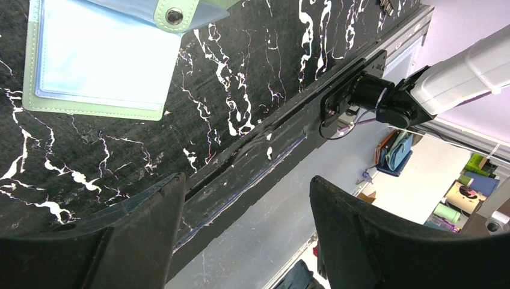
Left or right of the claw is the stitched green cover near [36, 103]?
Pretty sure it's left.
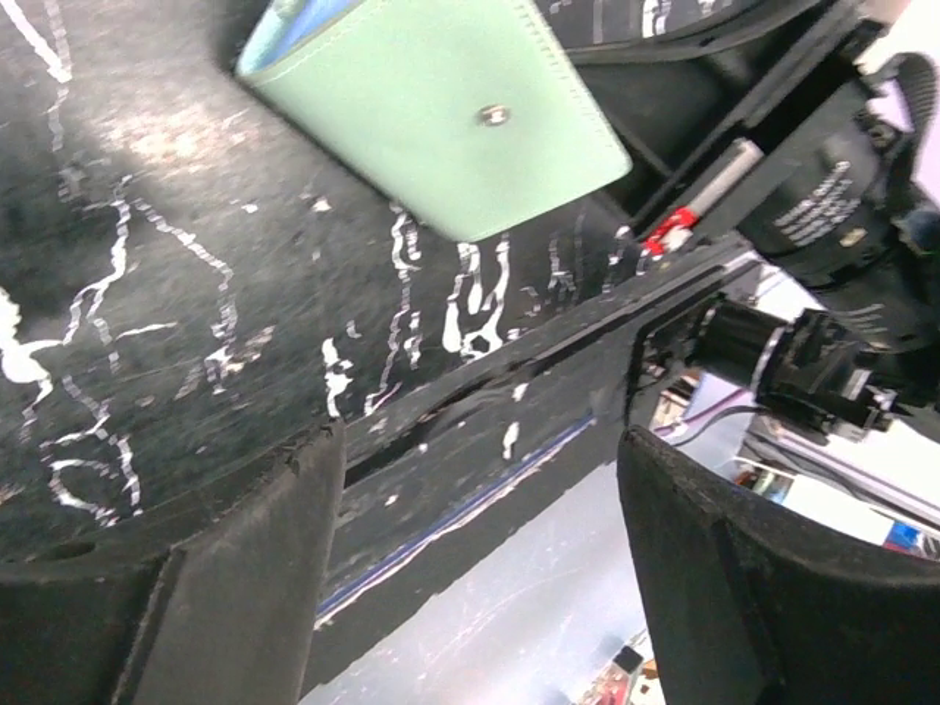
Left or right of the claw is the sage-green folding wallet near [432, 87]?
Pretty sure it's left.
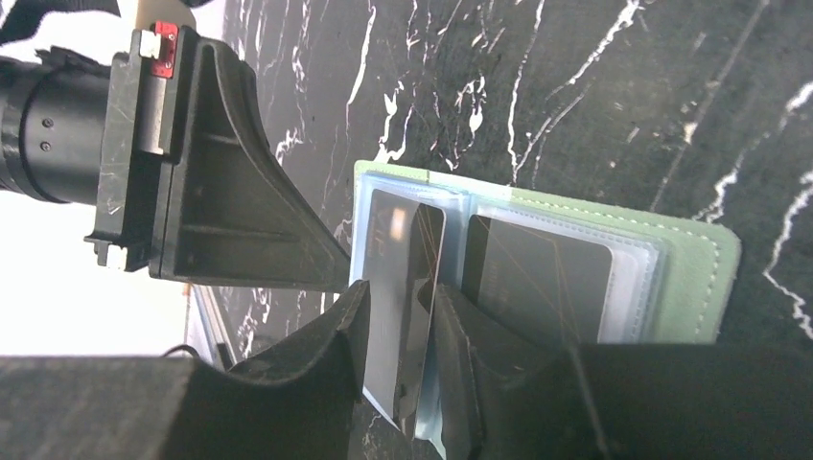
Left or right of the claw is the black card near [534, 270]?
Pretty sure it's right.
